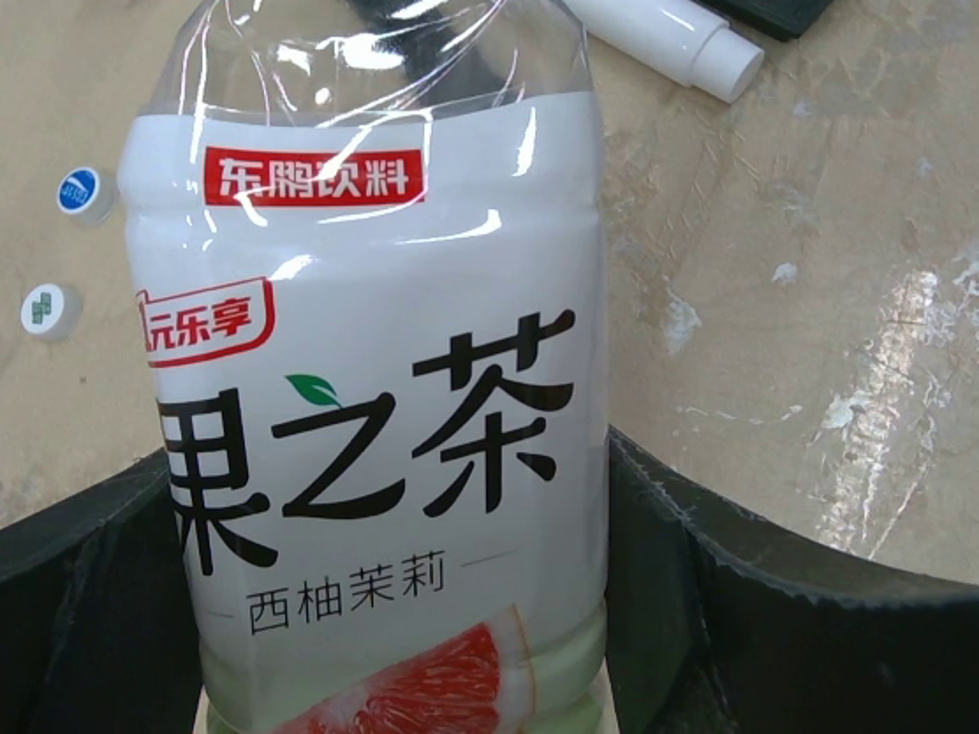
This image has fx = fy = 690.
- Which sits further from the lens, the white plastic tube at pixel (x=640, y=16) or the cap at pixel (x=50, y=312)?
- the cap
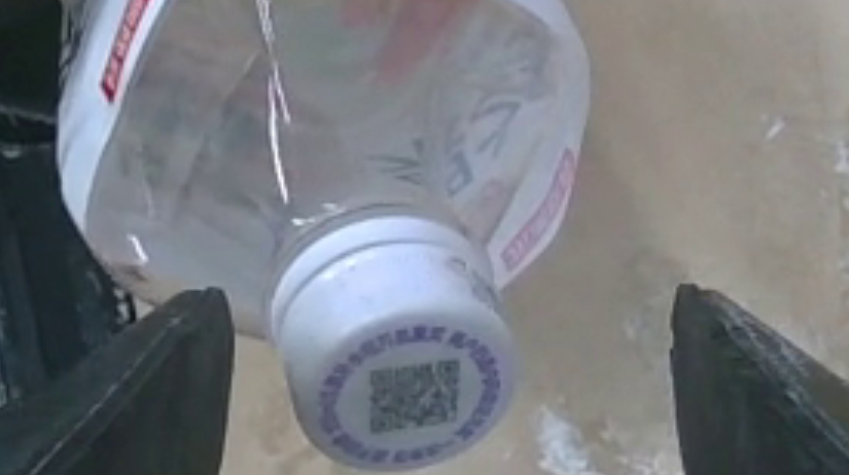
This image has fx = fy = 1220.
- Which sits further from the lens, the cap at pixel (x=387, y=328) or the bottle at pixel (x=325, y=81)?
- the bottle
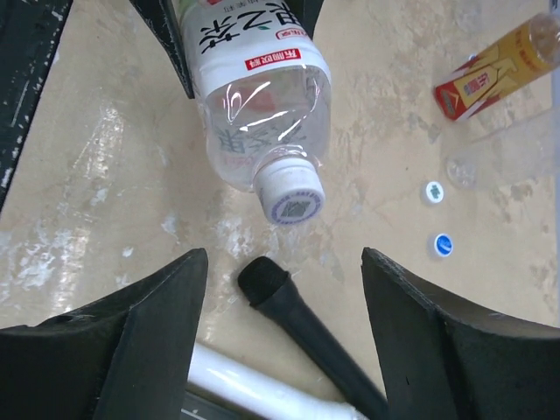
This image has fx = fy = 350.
- Which sits further from the lens, the black microphone at pixel (x=269, y=288) or the white label at pixel (x=236, y=39)?
- the black microphone
